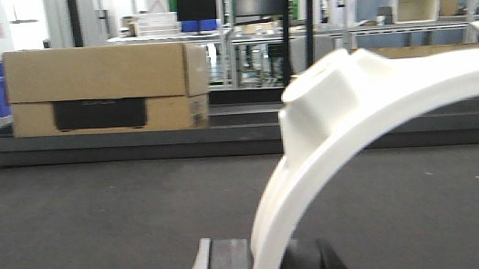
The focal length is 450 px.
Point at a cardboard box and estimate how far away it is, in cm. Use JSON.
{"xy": [109, 87], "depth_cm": 115.1}
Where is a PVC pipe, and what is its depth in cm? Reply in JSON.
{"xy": [355, 129], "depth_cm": 8.3}
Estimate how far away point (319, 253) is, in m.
0.100
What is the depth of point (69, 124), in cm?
117.9
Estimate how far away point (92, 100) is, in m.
1.163
